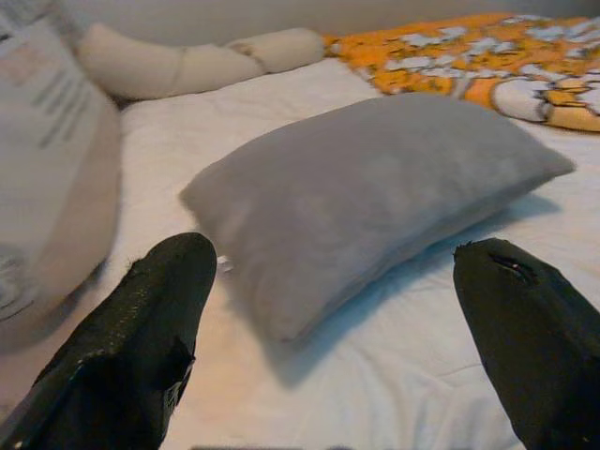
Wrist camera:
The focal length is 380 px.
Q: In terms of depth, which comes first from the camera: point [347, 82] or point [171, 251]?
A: point [171, 251]
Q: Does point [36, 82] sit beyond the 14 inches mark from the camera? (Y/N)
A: Y
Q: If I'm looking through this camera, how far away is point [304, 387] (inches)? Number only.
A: 12.9
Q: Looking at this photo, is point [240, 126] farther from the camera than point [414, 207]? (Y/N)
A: Y
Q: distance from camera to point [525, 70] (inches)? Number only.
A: 36.0
